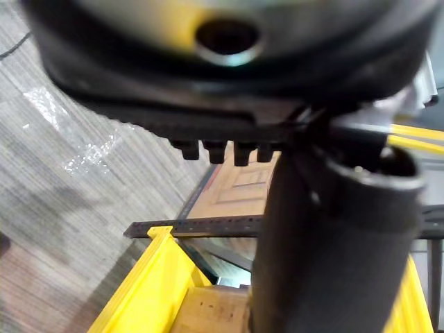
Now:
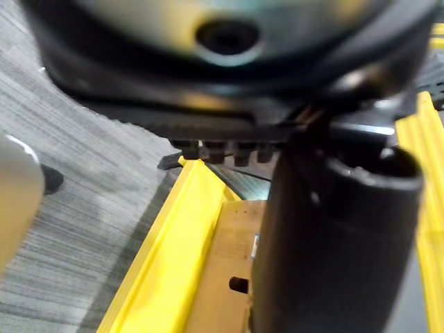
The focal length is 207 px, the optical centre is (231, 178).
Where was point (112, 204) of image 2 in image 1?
[59, 277]
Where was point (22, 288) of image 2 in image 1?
out of view
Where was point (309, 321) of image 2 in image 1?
on the gripper
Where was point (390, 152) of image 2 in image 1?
on the gripper
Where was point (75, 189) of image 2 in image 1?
[21, 258]
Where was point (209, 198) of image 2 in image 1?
[174, 281]
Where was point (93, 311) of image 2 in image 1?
out of view
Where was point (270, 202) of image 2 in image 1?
on the gripper
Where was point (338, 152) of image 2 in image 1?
on the gripper
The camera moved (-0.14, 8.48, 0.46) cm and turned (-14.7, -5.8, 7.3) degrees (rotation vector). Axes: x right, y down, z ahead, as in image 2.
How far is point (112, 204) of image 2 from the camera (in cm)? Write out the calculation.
Same point in image 1: (59, 277)
Lens distortion: small
Without the rotation = (59, 277) rotated by (14.7, 5.8, -7.3) degrees = (113, 230)
Parallax in y = 230 − 204 = 26 px
Pixels from centre = 230 − 178 = 52 px
Depth = (focal length × move down − pixels from centre × move ahead) ÷ parallax = (207 × 8.48 − 52 × 0.46) ÷ 26 = (1755.36 − 23.92) ÷ 26 = 1731.44 ÷ 26 = 66.6 cm
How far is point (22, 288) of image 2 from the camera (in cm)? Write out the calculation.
Same point in image 1: out of view, so can't triangulate
Depth ≈ 49.0 cm
